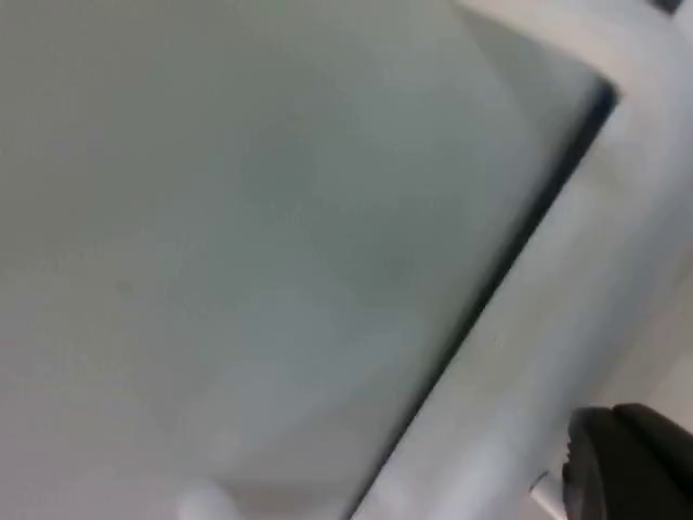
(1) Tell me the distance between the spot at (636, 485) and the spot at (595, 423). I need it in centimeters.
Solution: Straight line: 2 cm.
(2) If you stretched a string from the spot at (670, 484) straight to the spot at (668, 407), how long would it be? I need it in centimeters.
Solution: I'd say 7 cm.
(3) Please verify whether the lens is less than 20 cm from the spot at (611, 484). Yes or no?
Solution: Yes
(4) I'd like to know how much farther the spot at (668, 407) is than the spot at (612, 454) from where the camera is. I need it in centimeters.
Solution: Close to 6 cm.
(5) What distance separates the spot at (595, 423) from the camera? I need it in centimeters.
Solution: About 11 cm.
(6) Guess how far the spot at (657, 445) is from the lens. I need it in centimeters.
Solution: Looks like 10 cm.
